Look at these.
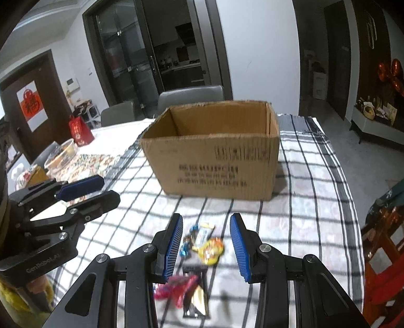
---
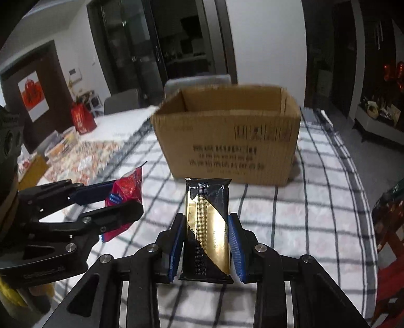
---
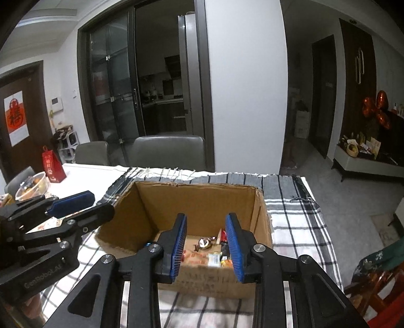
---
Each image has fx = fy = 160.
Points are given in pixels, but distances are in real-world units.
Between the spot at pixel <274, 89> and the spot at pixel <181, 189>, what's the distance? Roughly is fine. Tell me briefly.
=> 1134mm or so.
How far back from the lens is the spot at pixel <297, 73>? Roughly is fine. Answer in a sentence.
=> It's roughly 2535mm from the lens.
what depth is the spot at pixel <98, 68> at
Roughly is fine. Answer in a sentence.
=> That's 1327mm.
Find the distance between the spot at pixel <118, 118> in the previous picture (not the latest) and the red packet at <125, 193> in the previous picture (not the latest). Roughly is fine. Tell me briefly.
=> About 852mm, straight-line.
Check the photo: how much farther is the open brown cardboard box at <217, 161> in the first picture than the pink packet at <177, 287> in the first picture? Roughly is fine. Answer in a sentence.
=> It's 74mm deeper.
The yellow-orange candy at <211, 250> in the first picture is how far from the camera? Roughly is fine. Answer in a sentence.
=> That's 228mm.
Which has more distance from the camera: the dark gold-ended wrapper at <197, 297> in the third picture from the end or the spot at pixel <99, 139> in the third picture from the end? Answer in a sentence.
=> The spot at pixel <99, 139> in the third picture from the end is farther.
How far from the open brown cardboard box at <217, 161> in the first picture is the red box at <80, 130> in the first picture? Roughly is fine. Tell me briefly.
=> Looks like 915mm.
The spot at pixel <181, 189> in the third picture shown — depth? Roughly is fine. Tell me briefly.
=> Approximately 278mm.
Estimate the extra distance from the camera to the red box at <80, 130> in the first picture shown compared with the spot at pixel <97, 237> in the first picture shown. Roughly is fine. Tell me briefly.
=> Close to 442mm.
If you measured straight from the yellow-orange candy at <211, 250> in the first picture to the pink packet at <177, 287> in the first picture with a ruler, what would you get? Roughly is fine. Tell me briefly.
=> ~80mm
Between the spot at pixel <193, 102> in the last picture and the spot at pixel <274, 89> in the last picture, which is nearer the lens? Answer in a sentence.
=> The nearer one is the spot at pixel <274, 89> in the last picture.
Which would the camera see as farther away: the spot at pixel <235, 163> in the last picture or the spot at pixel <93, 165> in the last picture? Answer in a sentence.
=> The more distant is the spot at pixel <235, 163> in the last picture.
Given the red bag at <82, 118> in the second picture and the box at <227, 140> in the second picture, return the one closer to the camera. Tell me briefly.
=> the box
